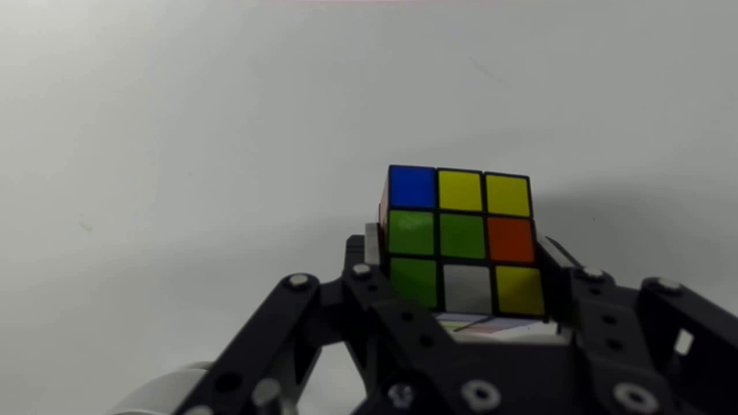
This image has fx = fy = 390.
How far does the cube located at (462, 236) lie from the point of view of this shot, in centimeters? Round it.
15
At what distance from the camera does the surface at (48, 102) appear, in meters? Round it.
0.29
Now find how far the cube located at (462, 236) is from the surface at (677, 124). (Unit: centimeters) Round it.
16
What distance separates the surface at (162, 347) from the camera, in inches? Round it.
15
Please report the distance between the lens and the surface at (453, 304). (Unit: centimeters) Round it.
14
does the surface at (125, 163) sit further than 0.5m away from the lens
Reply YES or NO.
NO
